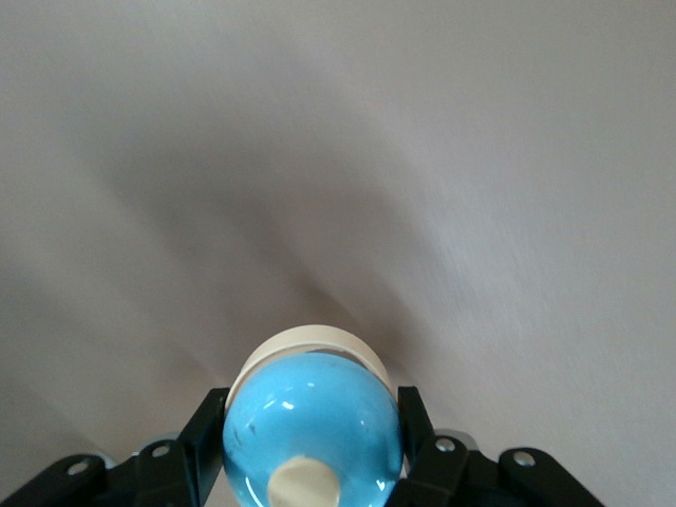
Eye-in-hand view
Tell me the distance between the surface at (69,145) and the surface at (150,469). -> Roughly 5.8 inches
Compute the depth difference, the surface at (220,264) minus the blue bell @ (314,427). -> Roughly 2.8 inches
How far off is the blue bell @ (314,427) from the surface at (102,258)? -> Roughly 5.2 inches
